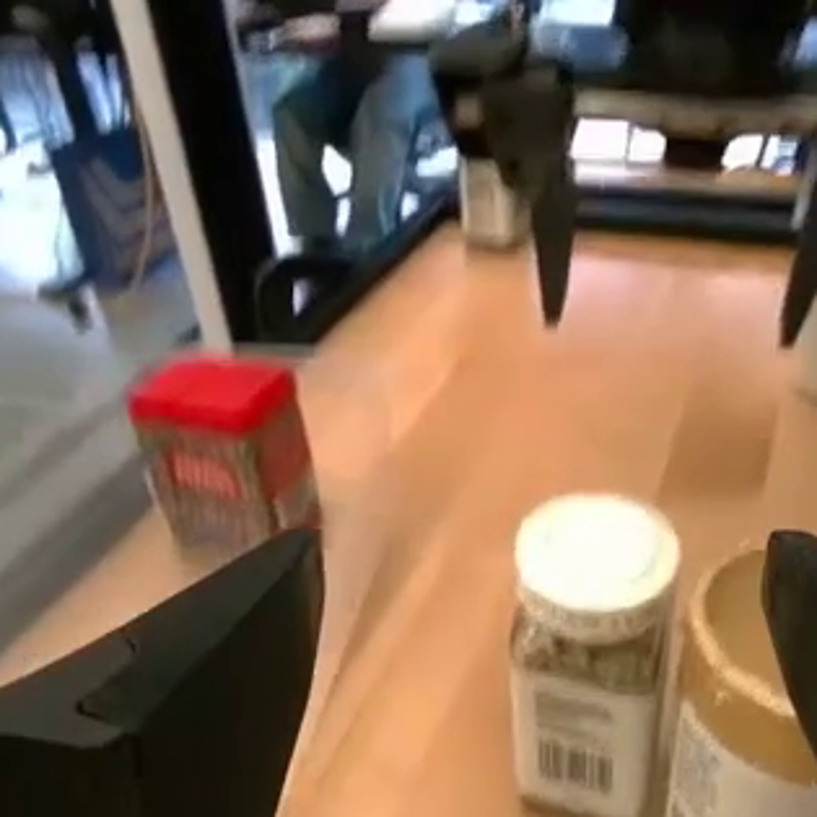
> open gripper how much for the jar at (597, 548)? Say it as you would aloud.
Four centimetres.
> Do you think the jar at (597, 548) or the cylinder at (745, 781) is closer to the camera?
The cylinder.
